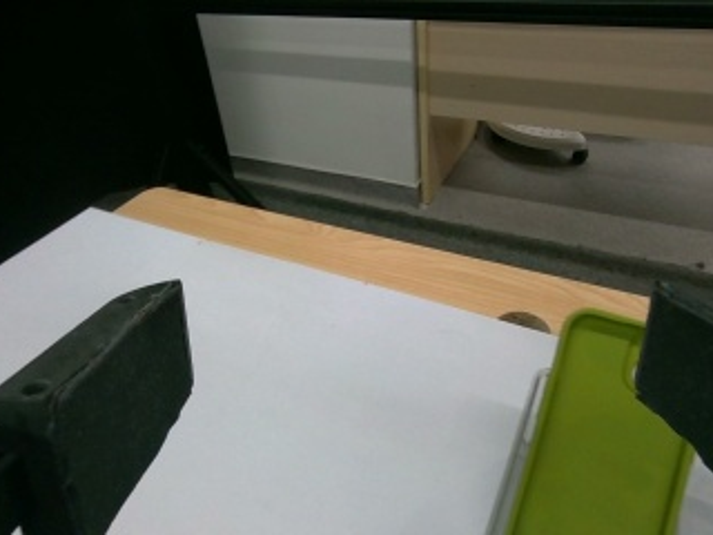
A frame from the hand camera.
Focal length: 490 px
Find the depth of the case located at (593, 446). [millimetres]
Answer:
approx. 260 mm
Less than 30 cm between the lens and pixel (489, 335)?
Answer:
nope
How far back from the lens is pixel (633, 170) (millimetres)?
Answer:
approx. 1735 mm
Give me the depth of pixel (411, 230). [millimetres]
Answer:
approx. 1604 mm
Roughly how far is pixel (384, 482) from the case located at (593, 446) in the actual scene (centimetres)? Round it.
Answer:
approx. 13 cm
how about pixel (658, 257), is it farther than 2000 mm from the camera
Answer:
nope
